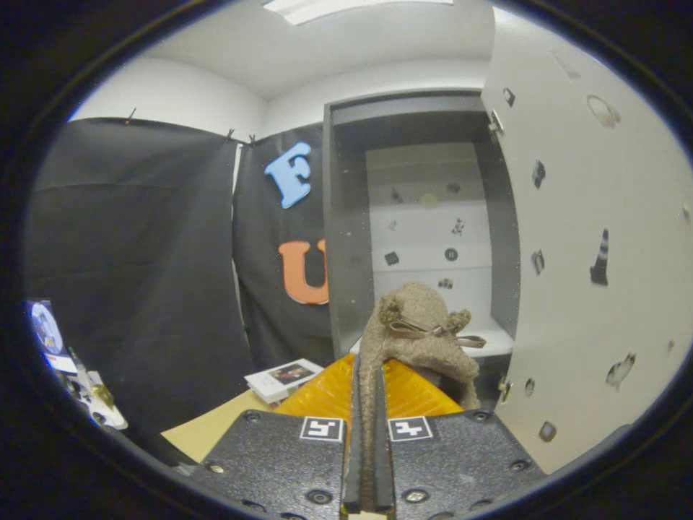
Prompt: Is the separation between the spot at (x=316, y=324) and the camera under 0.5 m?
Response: No.

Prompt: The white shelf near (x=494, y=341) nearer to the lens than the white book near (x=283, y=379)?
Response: Yes.

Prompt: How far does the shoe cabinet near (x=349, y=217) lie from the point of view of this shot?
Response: 0.517 m.

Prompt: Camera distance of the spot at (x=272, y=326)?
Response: 1.030 m.

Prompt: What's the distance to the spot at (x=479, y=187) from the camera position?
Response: 0.570 m.

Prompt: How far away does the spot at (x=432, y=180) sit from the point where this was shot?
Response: 0.622 m.

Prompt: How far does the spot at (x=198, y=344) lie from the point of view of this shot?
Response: 0.861 m.

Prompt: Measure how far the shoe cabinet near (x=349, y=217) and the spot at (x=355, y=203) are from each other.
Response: 0.072 m.

